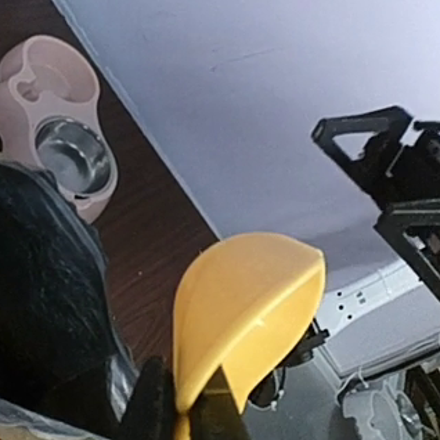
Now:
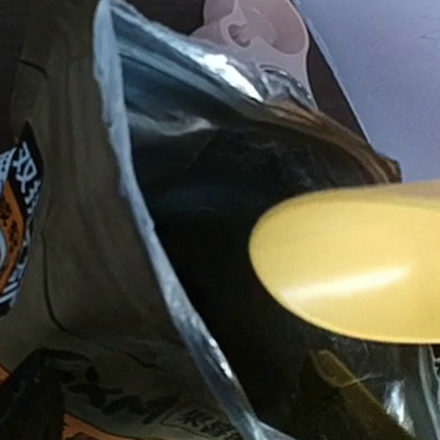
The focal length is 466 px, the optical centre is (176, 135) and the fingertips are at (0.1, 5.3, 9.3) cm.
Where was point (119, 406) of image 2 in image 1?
out of view
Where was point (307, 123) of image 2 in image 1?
out of view
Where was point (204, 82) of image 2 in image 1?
out of view
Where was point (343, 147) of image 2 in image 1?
[19, 169]
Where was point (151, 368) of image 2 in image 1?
out of view
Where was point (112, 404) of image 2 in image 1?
out of view
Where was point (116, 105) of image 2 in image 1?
out of view
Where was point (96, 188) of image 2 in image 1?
out of view
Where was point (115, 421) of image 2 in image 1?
out of view
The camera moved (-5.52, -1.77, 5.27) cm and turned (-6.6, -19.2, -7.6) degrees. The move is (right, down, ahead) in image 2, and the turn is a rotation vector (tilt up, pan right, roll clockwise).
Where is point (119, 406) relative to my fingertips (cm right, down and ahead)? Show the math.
Same point in image 1: out of view, so can't triangulate
Depth: about 9.7 cm
Right of the camera: about -1.3 cm
Down from the camera: about 6.4 cm
Offset = (right, down, depth) - fingertips = (-1.3, 6.4, 9.7) - (0.1, 5.3, 9.3) = (-1.4, 1.1, 0.4) cm
Would the fingertips close on that exact spot? maybe
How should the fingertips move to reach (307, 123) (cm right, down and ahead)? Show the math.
Same point in image 1: out of view, so can't triangulate
Depth: about 12.6 cm
Right of the camera = (x - centre x) * depth / focal length = (307 - 176) * 12.6 / 466 = 3.5 cm
Down from the camera = (y - centre y) * depth / focal length = (123 - 135) * 12.6 / 466 = -0.3 cm
Offset = (right, down, depth) - fingertips = (3.5, -0.3, 12.6) - (0.1, 5.3, 9.3) = (3.4, -5.6, 3.3) cm
Would the fingertips close on that exact spot? no
